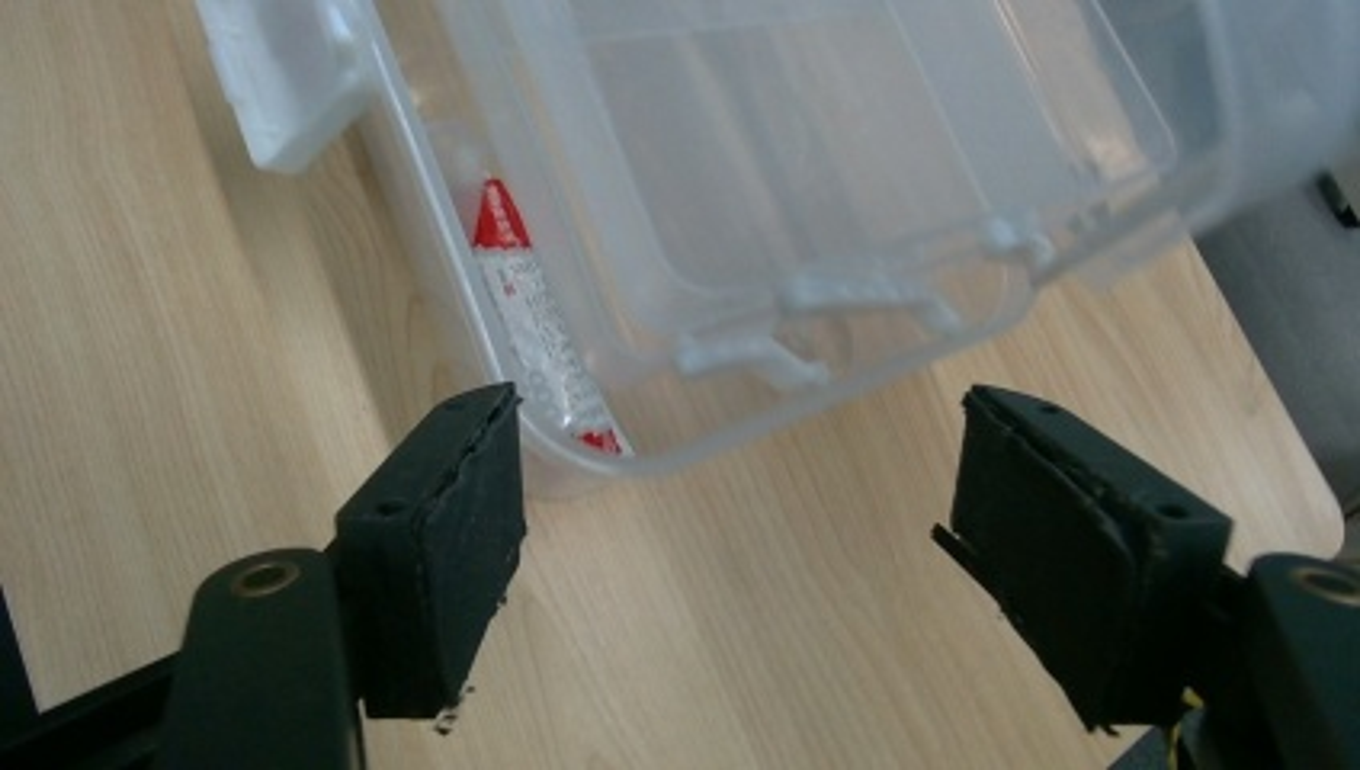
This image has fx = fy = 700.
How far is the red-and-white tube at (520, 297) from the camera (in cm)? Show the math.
Real span ≈ 10.3 cm
Edges: (479, 209), (590, 447)
Apparent span = sqrt((590 - 479)^2 + (447 - 209)^2) = 263 px
Depth = focal length * real span / apparent span = 700 * 10.3 / 263 = 27.4 cm
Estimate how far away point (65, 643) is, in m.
0.20
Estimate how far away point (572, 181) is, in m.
0.30
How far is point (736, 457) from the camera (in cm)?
29.2
